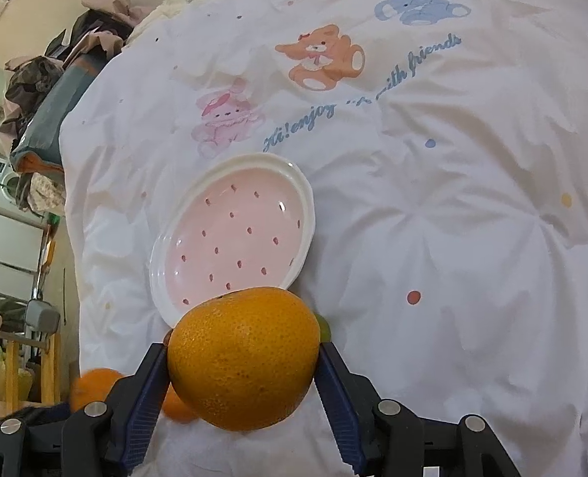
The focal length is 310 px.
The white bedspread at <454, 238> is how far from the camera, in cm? Roughly 20.6 cm.
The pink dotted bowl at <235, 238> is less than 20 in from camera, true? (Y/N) Y.
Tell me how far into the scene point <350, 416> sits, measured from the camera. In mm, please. Roughly 72 mm.
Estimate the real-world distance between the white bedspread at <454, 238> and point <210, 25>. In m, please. Roughly 0.641 m.
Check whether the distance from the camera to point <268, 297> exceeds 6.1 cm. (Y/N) Y.
